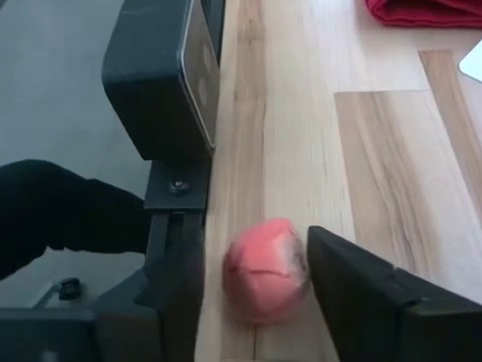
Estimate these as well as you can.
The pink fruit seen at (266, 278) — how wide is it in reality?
Around 2.7 cm.

